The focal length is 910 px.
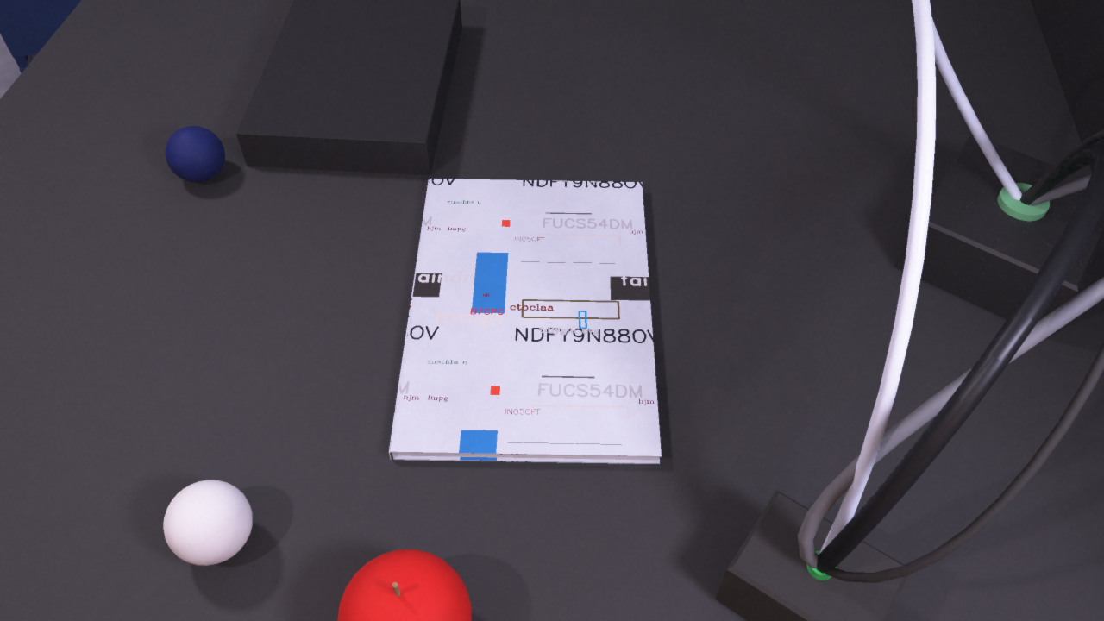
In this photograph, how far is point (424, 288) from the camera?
0.58 m

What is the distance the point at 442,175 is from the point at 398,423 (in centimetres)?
21.8

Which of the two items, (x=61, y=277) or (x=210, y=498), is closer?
(x=210, y=498)

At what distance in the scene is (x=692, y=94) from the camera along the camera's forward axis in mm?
725

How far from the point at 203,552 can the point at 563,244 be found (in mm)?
291

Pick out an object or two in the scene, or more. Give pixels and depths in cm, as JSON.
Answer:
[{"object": "book", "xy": [530, 327], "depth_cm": 56.3}]

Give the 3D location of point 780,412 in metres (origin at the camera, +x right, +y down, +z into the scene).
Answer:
(0.135, 0.060, 0.536)

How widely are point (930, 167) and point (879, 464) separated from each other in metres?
0.23

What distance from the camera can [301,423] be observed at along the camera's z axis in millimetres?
529

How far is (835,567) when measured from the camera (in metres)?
0.42

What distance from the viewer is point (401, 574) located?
16.23 inches

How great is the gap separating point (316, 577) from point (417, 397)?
115 millimetres

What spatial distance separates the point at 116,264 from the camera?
60.5cm

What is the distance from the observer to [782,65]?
751mm

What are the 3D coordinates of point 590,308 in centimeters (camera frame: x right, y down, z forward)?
(2.4, -0.1, 57.3)

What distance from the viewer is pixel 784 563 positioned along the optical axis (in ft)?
1.42

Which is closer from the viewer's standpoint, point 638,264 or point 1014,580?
point 1014,580
